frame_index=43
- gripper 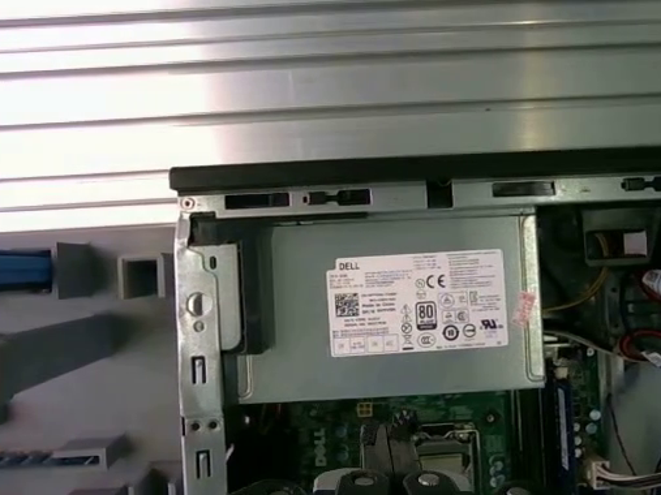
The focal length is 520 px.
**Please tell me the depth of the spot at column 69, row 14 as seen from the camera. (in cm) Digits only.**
38.9

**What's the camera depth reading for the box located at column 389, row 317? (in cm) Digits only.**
22.2

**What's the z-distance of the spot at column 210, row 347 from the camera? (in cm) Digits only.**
21.1

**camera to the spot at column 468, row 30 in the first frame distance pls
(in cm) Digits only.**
38.1

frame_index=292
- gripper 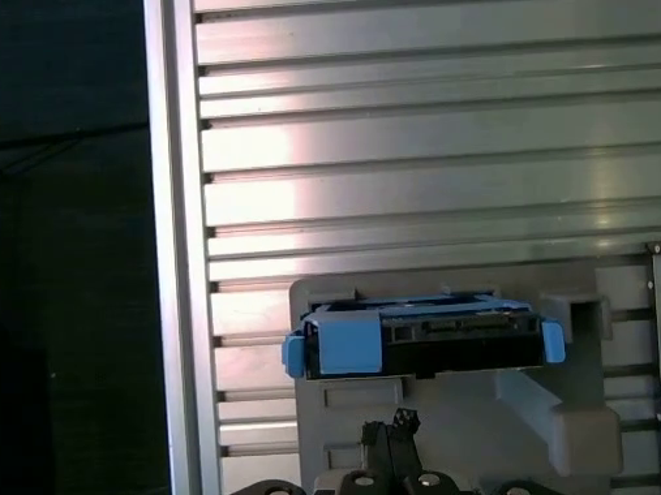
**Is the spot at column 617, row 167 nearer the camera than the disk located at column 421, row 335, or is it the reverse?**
disk located at column 421, row 335

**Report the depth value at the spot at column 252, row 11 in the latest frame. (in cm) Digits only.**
38.1

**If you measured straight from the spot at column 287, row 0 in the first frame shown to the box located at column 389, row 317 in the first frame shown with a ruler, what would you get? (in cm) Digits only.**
27.6

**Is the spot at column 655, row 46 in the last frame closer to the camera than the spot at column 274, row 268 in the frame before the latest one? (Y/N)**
N

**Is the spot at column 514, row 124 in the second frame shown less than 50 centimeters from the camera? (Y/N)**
Y

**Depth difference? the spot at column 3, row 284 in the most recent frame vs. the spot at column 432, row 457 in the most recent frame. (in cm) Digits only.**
88.1

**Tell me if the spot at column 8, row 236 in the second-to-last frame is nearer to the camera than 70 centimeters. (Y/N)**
Y

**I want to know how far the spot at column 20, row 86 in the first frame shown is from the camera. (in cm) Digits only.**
39.0

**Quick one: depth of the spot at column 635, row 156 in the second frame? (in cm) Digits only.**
36.0

